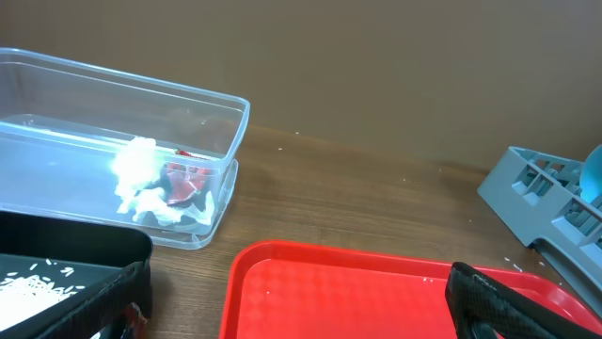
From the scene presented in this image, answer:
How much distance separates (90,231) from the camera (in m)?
0.255

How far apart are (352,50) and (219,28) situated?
232mm

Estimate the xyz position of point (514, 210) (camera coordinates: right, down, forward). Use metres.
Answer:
(0.346, 0.065, 0.494)

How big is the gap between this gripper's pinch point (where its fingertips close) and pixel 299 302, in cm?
20.8

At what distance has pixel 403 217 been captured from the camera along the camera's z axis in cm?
45.3

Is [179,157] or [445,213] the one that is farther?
[445,213]

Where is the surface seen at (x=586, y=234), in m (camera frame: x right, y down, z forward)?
(0.372, 0.084, 0.395)

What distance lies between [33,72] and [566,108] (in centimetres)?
90.4

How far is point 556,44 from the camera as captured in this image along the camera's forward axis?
1.777ft

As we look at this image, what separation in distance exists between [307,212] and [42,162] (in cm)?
28.1

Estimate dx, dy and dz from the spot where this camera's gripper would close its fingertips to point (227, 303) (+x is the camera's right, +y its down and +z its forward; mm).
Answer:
(-61, 76, 155)

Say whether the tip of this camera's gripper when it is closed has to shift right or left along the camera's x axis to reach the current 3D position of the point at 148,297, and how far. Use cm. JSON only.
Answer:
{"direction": "left", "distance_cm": 4.7}

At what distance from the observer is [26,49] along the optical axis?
0.523m

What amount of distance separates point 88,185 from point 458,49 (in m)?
0.591

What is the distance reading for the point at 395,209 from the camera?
0.465m

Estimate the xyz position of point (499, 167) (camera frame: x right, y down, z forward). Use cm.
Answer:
(35.5, -0.6, 54.4)

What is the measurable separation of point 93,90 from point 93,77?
19 millimetres

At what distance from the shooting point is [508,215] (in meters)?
0.502

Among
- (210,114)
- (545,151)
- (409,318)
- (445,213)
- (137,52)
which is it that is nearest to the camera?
(409,318)

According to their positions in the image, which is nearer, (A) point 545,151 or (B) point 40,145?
(B) point 40,145

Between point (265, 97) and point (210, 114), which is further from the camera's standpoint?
point (265, 97)

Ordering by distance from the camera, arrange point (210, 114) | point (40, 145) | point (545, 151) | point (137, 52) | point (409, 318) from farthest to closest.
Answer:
point (545, 151) → point (137, 52) → point (210, 114) → point (409, 318) → point (40, 145)

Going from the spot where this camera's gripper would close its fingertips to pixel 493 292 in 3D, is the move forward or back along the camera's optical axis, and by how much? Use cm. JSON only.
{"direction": "back", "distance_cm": 2.2}

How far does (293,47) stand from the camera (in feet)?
1.754

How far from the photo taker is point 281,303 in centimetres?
27.7

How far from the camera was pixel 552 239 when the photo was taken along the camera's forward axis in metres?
0.424

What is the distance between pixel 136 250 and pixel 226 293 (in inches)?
3.42
